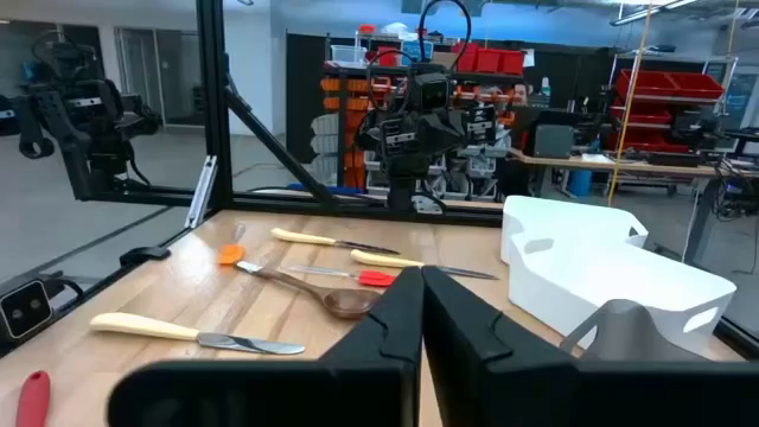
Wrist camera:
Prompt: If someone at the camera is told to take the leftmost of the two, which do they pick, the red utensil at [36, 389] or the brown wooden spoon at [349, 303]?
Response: the red utensil

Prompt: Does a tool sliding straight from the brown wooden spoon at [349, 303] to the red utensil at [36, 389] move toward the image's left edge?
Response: yes

